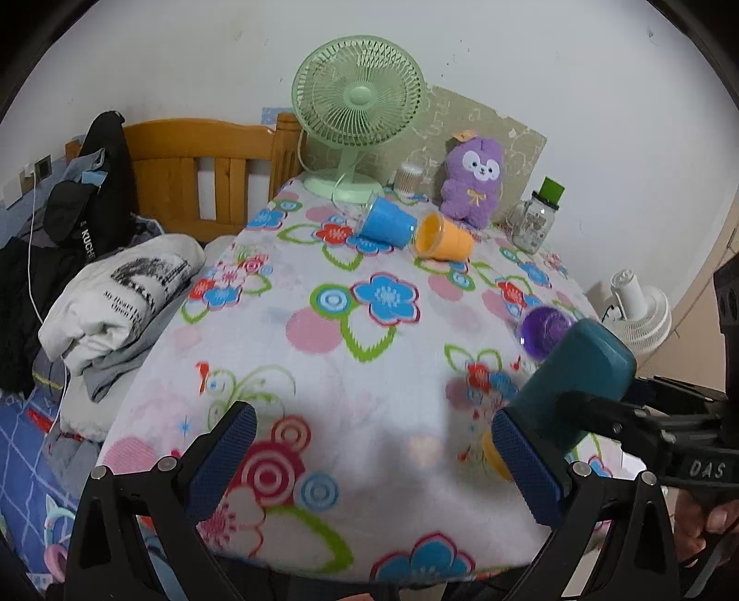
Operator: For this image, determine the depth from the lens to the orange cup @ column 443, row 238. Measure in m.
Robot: It's about 0.38 m away.
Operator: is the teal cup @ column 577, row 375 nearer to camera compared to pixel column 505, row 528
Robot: yep
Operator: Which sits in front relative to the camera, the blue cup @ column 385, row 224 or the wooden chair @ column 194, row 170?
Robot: The blue cup is closer to the camera.
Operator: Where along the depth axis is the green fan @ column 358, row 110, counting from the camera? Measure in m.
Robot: 0.36 m or so.
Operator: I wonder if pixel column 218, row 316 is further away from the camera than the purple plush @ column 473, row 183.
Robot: nope
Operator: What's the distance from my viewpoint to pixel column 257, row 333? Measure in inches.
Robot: Its depth is about 10 in.
